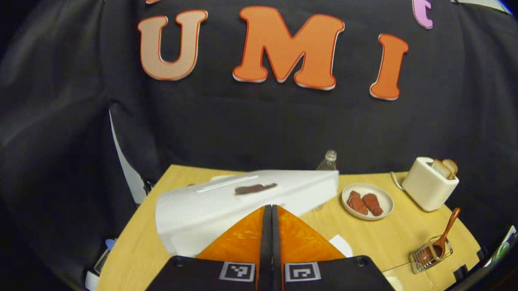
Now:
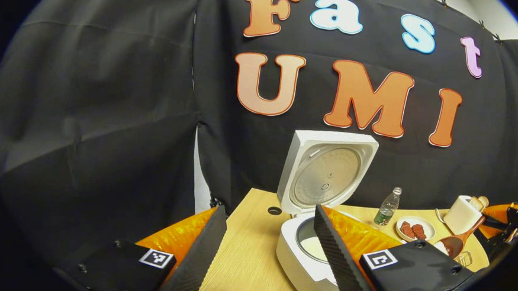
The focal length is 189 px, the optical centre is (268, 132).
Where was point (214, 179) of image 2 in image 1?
[138, 160]
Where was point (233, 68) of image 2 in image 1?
[136, 37]
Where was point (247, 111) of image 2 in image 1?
[152, 79]
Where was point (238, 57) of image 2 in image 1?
[140, 25]
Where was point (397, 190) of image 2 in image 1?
[331, 154]
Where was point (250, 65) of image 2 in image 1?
[151, 30]
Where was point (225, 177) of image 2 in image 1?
[150, 156]
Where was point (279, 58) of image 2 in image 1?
[179, 17]
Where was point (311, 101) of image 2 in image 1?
[219, 57]
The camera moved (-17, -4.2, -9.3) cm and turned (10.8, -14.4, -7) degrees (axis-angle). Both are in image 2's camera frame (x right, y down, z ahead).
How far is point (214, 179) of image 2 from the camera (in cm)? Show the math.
Same point in image 1: (138, 160)
Lens distortion: too large to triangulate
Depth by eye ~ 105.3 cm
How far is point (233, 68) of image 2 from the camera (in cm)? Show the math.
Same point in image 1: (136, 37)
Lens distortion: too large to triangulate
Depth by eye ~ 84.6 cm
